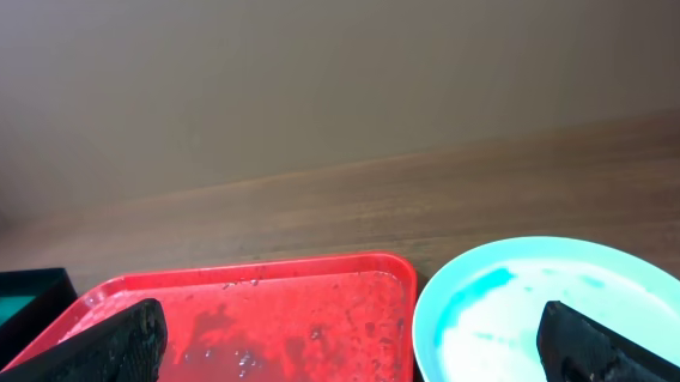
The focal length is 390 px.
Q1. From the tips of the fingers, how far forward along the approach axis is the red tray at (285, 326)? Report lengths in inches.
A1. about 7.5 inches

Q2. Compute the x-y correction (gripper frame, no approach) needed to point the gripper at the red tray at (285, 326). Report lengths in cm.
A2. 6.2 centimeters left, then 19.9 centimeters down

